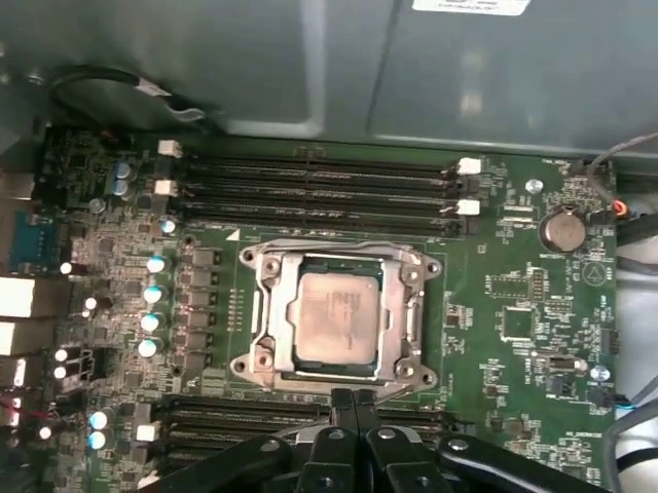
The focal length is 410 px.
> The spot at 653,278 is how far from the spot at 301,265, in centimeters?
19.6cm
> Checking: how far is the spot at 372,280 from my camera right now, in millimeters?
201mm
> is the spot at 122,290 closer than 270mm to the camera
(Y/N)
Y
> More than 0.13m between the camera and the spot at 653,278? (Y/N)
Y
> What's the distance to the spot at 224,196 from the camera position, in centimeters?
21.0cm
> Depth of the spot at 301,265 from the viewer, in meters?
0.205m
